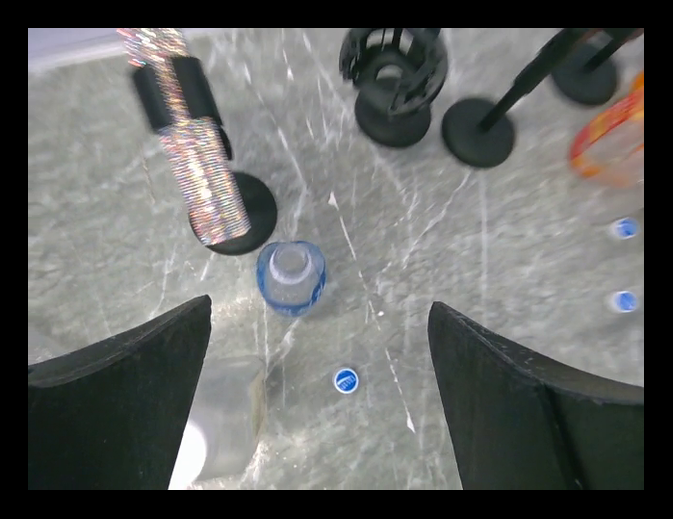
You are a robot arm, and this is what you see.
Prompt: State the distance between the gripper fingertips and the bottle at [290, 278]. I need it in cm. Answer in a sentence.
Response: The gap is 14.3 cm.

